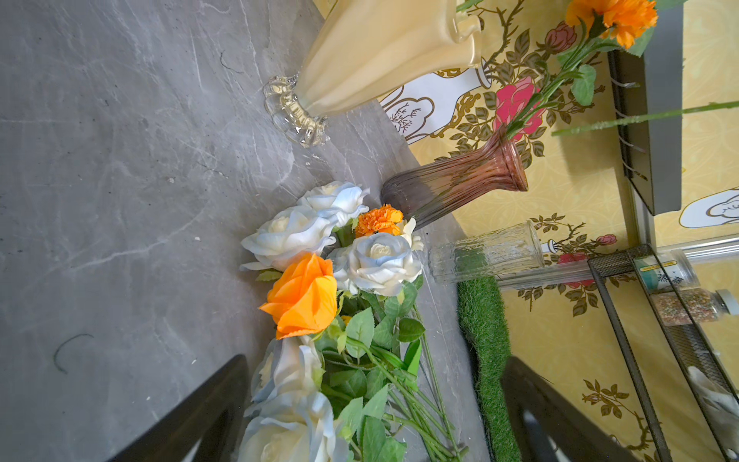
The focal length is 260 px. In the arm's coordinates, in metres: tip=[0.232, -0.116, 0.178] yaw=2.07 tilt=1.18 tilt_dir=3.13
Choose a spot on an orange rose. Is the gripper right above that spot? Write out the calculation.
Orange rose: at (301, 307)
Where the gripper would land: (196, 366)
Offset right in the picture ≈ 0.038 m
Offset up in the picture ≈ 0.038 m
Picture right, in the arm's axes = (cos(yaw), sin(yaw)) = (cos(2.07), sin(2.07)) = (-0.479, 0.878)
Picture up, in the arm's axes = (-sin(yaw), cos(yaw)) = (-0.878, -0.479)
Move = offset right · picture right + offset up · picture up = 0.038 · (-0.479, 0.878) + 0.038 · (-0.878, -0.479) = (-0.052, 0.015) m
New position = tip + move = (0.232, -0.116) + (-0.052, 0.015) = (0.180, -0.101) m
Distance to move = √((-0.052)² + 0.015²) = 0.054 m
Lined up (within 0.02 m)? 0.054 ≥ 0.02, so no
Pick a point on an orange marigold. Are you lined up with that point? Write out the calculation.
Orange marigold: at (629, 16)
Where the gripper would land: (196, 366)
Offset right in the picture ≈ 0.173 m
Offset up in the picture ≈ 0.268 m
Picture right, in the arm's axes = (cos(yaw), sin(yaw)) = (cos(2.07), sin(2.07)) = (-0.479, 0.878)
Picture up, in the arm's axes = (-sin(yaw), cos(yaw)) = (-0.878, -0.479)
Move = offset right · picture right + offset up · picture up = 0.173 · (-0.479, 0.878) + 0.268 · (-0.878, -0.479) = (-0.318, 0.024) m
New position = tip + move = (0.232, -0.116) + (-0.318, 0.024) = (-0.086, -0.092) m
Distance to move = √((-0.318)² + 0.024²) = 0.319 m
Lined up (within 0.02 m)? 0.319 ≥ 0.02, so no
